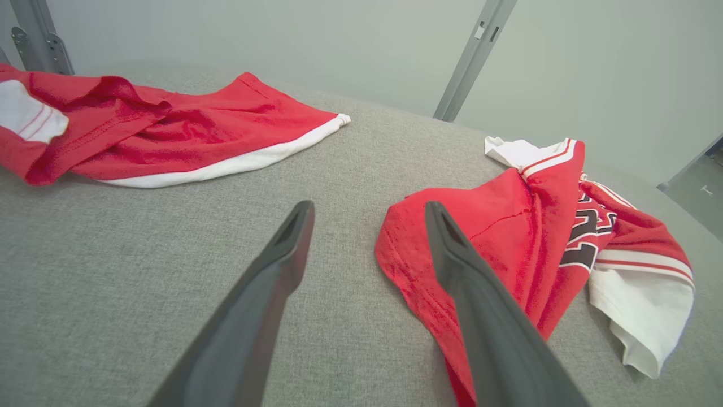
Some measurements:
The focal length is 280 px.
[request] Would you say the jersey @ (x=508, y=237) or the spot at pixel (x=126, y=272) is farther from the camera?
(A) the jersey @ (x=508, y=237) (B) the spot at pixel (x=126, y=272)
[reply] (A) the jersey @ (x=508, y=237)
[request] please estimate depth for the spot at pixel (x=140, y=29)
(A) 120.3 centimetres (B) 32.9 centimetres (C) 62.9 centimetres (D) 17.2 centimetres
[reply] (C) 62.9 centimetres
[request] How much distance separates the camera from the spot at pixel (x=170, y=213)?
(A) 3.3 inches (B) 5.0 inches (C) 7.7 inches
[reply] (C) 7.7 inches
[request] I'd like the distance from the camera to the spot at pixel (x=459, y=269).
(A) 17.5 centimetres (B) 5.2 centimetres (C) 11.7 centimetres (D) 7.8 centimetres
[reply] (D) 7.8 centimetres
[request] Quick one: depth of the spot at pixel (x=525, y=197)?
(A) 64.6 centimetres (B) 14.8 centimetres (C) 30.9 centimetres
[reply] (C) 30.9 centimetres
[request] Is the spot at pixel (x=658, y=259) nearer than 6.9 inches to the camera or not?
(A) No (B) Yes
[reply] (A) No
